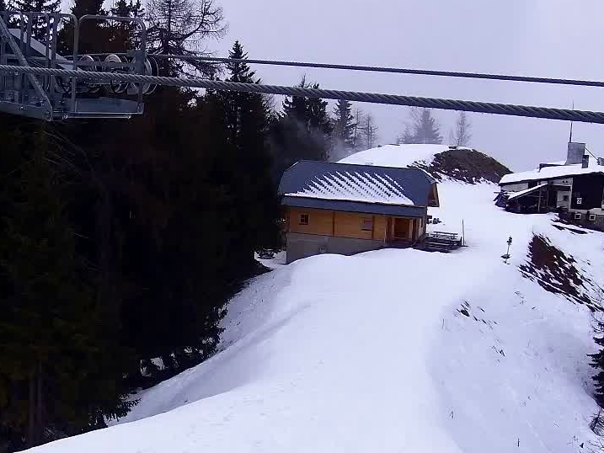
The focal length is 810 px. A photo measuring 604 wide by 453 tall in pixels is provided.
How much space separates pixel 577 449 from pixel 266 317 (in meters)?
11.4

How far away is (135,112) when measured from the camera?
10229 millimetres

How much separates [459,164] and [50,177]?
195 feet

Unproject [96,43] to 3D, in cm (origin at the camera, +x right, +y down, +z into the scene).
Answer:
(-694, -621, 2708)

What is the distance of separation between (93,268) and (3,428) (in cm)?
634

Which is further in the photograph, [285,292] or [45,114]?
[285,292]

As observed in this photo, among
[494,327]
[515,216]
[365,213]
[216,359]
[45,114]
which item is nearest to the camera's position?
[45,114]

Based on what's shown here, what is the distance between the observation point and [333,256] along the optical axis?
124ft

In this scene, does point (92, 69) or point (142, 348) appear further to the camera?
point (142, 348)

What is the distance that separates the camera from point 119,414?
2603 cm

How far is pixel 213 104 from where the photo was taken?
3676cm

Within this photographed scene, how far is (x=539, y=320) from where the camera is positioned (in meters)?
35.8

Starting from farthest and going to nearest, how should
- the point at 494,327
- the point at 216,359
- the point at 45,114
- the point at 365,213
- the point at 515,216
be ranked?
the point at 515,216 → the point at 365,213 → the point at 494,327 → the point at 216,359 → the point at 45,114

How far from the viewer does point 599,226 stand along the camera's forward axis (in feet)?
193

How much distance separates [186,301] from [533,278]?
1873 cm

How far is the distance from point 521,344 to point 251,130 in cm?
1663

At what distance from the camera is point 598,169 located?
6077 cm

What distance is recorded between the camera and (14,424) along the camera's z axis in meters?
25.7

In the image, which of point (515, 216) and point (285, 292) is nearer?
point (285, 292)

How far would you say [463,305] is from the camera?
31.3 m

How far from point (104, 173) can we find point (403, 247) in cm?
1834

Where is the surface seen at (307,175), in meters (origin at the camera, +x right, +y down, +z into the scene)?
(0.29, -2.78, 44.80)

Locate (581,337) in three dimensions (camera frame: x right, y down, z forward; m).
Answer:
(12.02, 4.81, 36.72)
